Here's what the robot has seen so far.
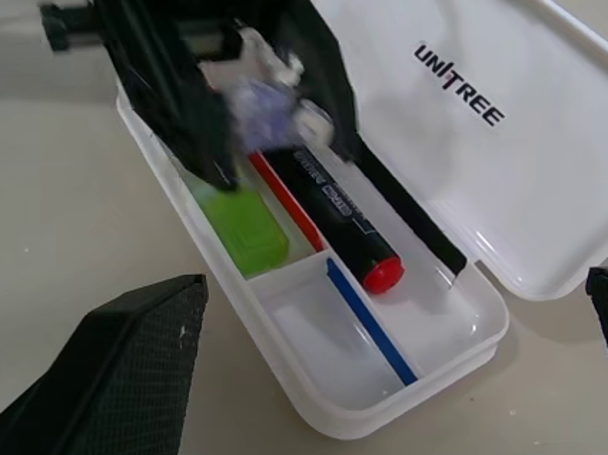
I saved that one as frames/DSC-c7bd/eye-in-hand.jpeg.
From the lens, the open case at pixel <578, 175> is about 22 centimeters away.
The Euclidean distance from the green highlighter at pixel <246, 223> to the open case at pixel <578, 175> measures 13 centimeters.
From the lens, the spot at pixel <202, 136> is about 16 centimeters away.
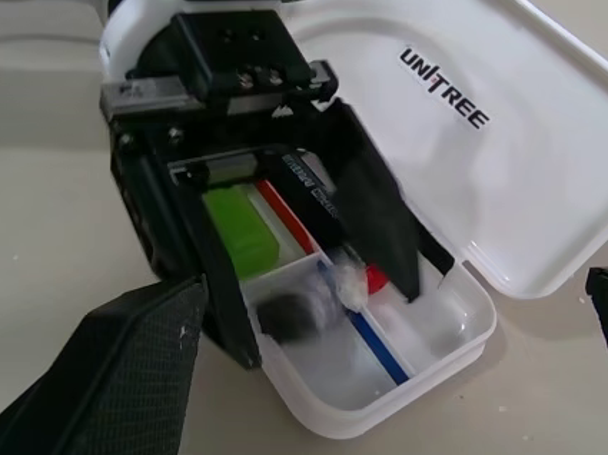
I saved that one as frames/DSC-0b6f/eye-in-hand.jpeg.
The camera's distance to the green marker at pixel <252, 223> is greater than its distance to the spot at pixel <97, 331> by 15 centimeters.
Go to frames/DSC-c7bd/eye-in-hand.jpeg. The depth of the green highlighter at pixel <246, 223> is 23 centimeters.
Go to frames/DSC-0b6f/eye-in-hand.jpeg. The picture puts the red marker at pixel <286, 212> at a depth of 23 centimeters.
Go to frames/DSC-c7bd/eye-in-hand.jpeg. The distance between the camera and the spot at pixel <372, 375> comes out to 21 centimeters.
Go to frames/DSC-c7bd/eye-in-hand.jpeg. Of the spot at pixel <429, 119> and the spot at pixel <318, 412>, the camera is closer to the spot at pixel <318, 412>.
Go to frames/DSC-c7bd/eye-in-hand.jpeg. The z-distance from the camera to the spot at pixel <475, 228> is 25 centimeters.
